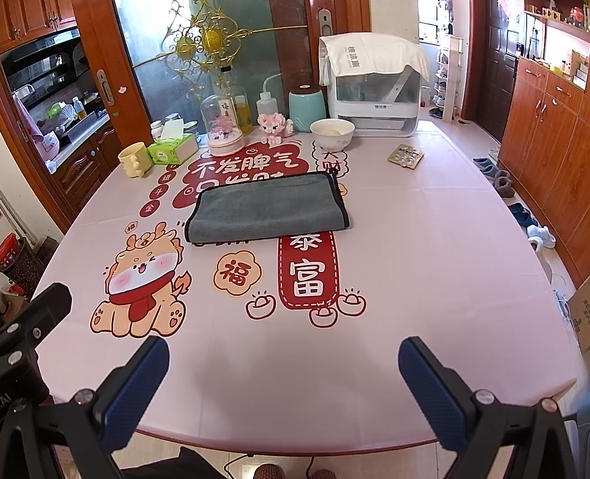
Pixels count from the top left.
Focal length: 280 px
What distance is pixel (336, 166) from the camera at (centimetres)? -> Approximately 63.6 centimetres.
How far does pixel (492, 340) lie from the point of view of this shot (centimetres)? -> Approximately 30.6 centimetres.
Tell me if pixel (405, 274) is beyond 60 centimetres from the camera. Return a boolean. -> false
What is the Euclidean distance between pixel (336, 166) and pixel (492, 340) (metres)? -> My estimate is 0.499 metres.
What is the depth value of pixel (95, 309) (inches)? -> The camera is 16.0 inches from pixel (95, 309).
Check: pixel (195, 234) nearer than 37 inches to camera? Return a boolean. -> true
